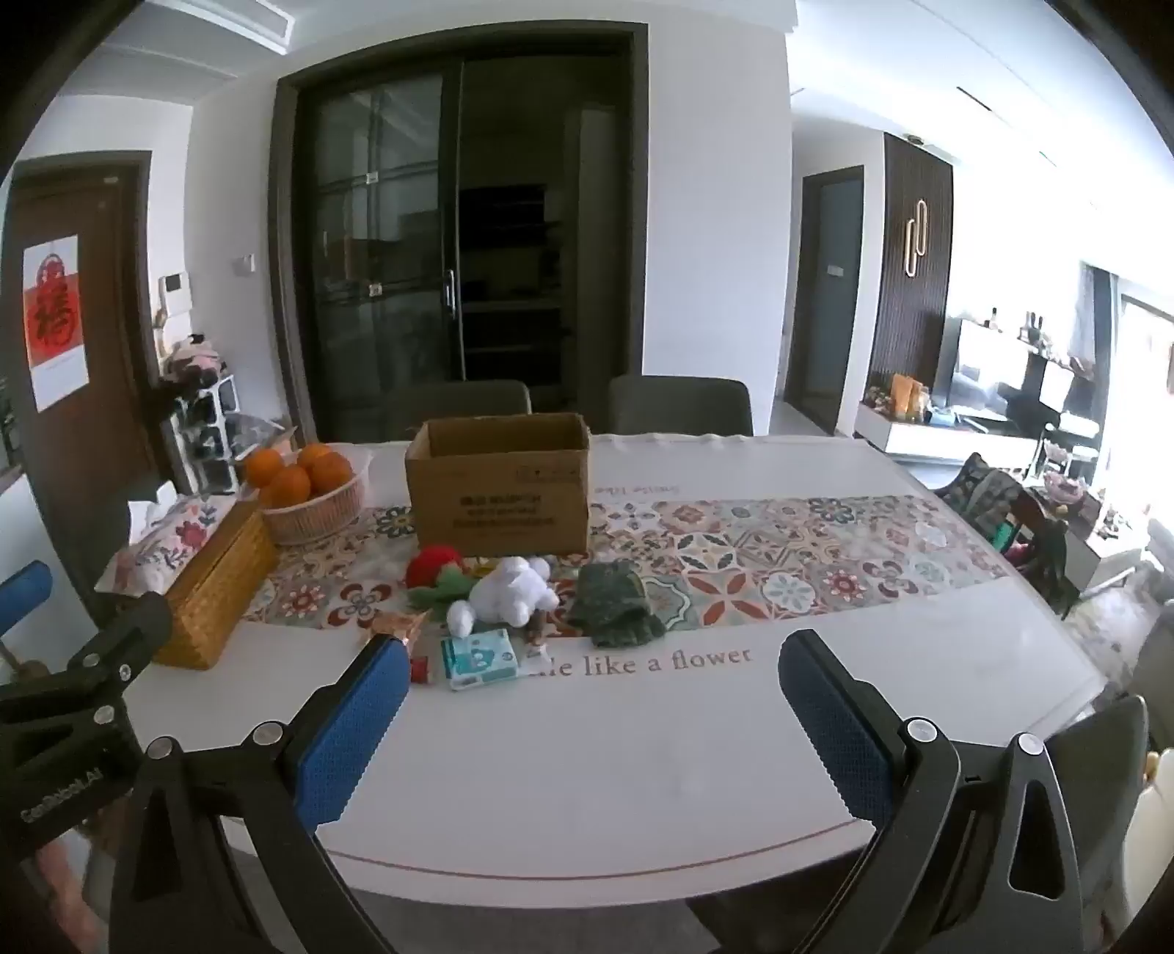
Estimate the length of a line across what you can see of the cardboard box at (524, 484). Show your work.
True size ≈ 22.8 cm
Edges: (409, 489), (588, 482)
Size in pixels = √((588 - 409)² + (489 - 482)²) = 179 px
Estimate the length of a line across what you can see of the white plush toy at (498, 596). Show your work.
True size ≈ 6.1 cm
Edges: (492, 569), (506, 624)
Size in pixels = √((506 - 492)² + (624 - 569)²) = 57 px
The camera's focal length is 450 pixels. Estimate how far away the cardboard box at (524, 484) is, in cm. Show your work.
Distance = focal length × true size / size in pixels = 450 × 22.8 / 179 = 57.3 cm
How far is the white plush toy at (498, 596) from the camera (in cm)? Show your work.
Distance = focal length × true size / size in pixels = 450 × 6.1 / 57 = 48.2 cm
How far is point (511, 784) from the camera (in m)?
0.33
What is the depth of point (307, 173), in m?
1.25
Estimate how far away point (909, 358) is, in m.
2.48
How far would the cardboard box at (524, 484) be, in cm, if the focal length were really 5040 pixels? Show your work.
Distance = focal length × true size / size in pixels = 5040 × 22.8 / 179 = 642.0 cm
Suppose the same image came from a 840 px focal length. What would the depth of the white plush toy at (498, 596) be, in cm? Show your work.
Distance = focal length × true size / size in pixels = 840 × 6.1 / 57 = 89.9 cm
